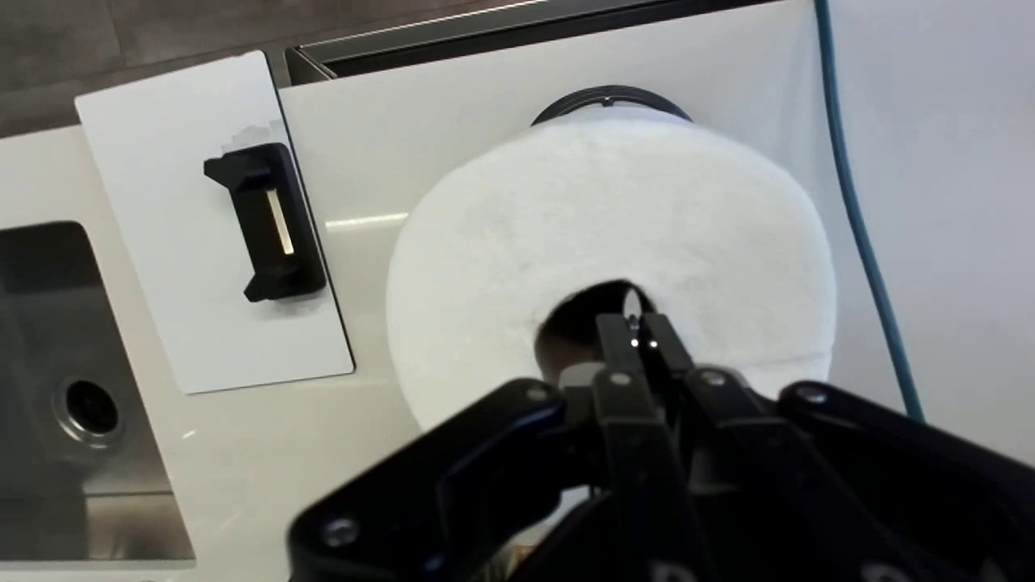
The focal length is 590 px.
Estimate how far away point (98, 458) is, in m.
0.707
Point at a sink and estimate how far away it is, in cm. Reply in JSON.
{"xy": [73, 387], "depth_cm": 69.9}
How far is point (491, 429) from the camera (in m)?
0.108
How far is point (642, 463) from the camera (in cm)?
9.2
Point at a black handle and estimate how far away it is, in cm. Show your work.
Position in the image: (271, 226)
Edge pixels: (243, 148), (288, 297)
Apparent span = √((288 - 243)² + (297 - 148)²) = 156 px
Actual span ≈ 13.9 cm
Distance = focal length · actual span / apparent span = 590 · 13.9 / 156 = 52.6 cm
